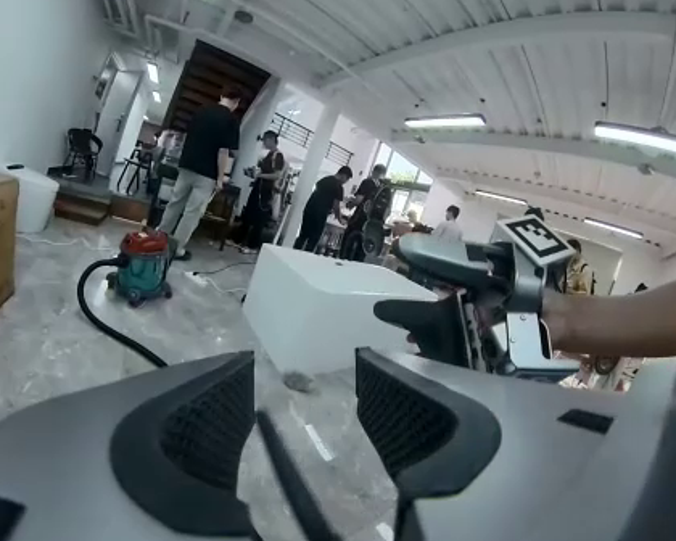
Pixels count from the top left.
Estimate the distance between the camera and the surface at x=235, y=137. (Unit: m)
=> 1.88 m
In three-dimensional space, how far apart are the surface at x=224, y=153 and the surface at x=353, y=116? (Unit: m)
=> 2.74 m
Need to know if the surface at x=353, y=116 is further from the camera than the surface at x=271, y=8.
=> yep
